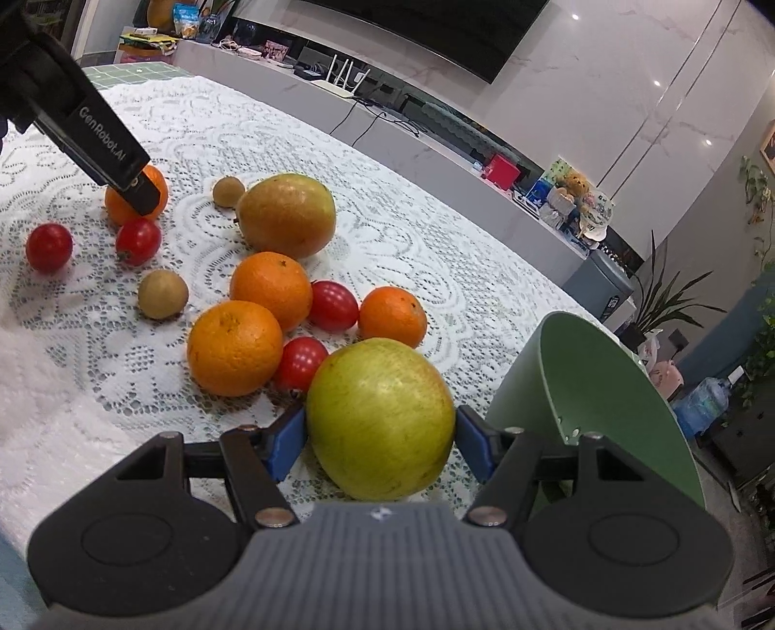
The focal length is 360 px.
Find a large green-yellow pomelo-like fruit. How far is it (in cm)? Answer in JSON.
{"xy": [379, 418], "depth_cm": 11.6}
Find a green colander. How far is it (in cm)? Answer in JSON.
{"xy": [605, 388], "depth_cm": 25.1}
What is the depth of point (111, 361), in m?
0.138
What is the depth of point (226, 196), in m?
0.251
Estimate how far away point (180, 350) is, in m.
0.164
